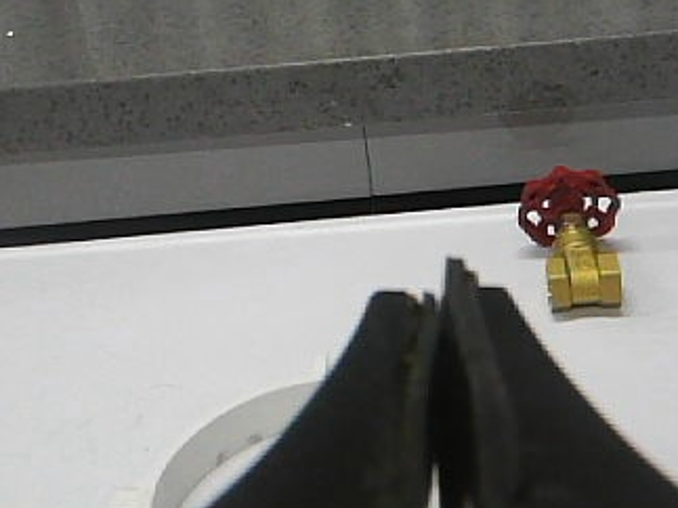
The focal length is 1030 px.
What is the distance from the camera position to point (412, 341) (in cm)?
11.0

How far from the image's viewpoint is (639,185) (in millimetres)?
587

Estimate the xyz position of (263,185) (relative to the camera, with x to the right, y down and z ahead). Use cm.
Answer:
(-4.4, -4.0, 61.1)

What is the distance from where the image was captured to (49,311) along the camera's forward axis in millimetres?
557

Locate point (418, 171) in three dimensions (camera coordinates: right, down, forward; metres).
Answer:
(0.046, -0.048, 0.597)

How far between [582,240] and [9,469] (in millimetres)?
267

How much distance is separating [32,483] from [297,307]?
0.144m

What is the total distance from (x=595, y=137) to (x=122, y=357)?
0.279m

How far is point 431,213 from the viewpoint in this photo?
0.592 m

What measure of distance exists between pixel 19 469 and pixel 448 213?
0.852ft

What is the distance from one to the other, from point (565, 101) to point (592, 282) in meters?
0.136

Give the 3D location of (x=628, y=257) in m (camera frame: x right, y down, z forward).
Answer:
(0.147, 0.002, 0.519)

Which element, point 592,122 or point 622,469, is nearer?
point 622,469

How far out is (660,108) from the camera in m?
0.560

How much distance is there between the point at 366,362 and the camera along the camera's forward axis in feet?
0.345

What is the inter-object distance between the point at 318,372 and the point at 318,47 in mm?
205

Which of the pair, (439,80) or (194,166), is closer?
(439,80)

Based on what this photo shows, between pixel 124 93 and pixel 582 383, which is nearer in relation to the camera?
pixel 582 383

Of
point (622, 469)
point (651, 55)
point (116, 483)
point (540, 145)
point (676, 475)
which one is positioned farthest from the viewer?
point (540, 145)

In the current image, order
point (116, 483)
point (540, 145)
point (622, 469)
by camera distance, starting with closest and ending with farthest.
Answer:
point (622, 469), point (116, 483), point (540, 145)

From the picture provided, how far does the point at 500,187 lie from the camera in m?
0.599

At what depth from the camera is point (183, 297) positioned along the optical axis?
1.804 ft

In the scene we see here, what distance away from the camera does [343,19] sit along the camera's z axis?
0.627 metres
